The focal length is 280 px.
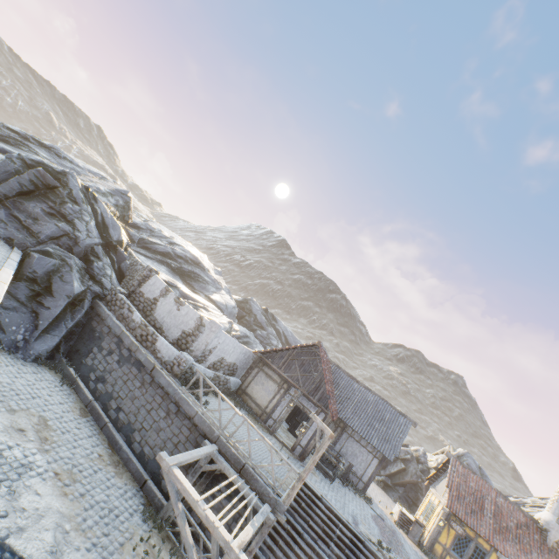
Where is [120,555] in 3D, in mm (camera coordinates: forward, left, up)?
(8203, 4678, -8113)

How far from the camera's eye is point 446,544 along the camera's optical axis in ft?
55.9

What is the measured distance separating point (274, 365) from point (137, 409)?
8.00 metres

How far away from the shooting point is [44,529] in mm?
7469

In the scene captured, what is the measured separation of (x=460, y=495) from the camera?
1814 cm

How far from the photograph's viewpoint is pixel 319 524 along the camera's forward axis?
12.2 metres

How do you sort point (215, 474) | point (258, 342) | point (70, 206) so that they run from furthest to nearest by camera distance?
point (258, 342)
point (70, 206)
point (215, 474)

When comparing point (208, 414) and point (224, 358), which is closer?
point (208, 414)

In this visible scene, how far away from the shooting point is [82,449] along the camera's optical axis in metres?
10.6

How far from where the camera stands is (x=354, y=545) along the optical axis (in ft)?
39.4

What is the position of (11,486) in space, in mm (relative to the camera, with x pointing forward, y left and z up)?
(7832, 7502, -5788)

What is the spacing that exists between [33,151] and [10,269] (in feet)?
48.3

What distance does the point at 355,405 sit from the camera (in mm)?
21062

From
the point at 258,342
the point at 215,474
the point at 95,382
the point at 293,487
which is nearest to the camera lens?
the point at 293,487

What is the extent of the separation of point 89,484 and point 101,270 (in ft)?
35.8

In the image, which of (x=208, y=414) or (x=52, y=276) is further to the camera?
(x=52, y=276)

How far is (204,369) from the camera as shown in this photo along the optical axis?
48.7 feet

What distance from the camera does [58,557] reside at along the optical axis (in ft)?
23.4

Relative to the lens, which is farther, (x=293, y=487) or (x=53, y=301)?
(x=53, y=301)

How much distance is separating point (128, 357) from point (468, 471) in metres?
23.6

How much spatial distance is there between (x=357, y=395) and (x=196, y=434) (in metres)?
14.1

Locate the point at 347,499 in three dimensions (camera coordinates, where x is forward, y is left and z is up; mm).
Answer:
(15711, -3805, -12348)

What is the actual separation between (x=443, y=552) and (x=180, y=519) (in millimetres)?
18644
